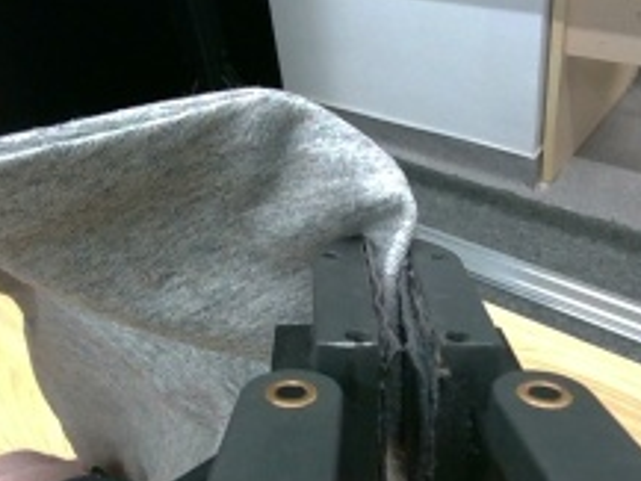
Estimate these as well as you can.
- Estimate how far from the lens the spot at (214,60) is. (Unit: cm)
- That's 149.4 centimetres.
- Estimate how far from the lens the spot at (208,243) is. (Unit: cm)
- That's 10.6 centimetres.
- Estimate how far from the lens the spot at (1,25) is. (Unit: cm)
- That's 128.4 centimetres.
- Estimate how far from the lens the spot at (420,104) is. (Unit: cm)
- That's 158.6 centimetres.
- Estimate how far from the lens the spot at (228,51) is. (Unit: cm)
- That's 150.7 centimetres.
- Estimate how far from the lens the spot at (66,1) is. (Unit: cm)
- That's 135.3 centimetres.
